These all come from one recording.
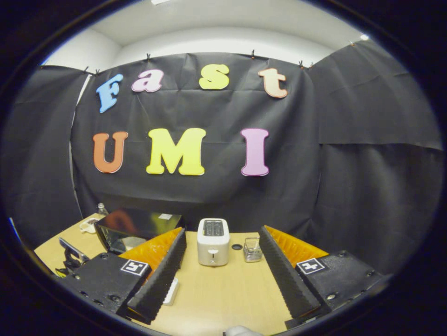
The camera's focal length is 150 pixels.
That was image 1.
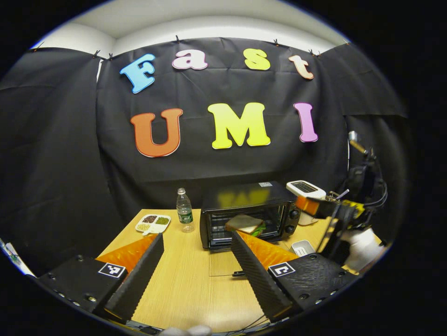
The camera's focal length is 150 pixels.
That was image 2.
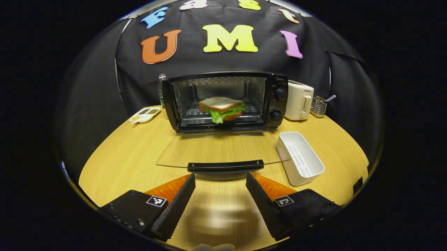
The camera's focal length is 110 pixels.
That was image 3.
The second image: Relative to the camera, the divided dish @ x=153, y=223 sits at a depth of 585 mm.
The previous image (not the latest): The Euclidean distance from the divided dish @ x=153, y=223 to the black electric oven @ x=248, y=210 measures 448 mm.
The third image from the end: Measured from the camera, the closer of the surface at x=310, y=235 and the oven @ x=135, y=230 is the oven @ x=135, y=230.
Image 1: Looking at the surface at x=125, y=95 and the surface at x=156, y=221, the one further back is the surface at x=125, y=95.
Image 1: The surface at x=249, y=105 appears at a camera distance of 813 mm.
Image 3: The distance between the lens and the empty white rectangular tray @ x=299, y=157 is 226 mm.
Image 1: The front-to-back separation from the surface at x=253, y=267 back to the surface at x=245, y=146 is 363 mm.
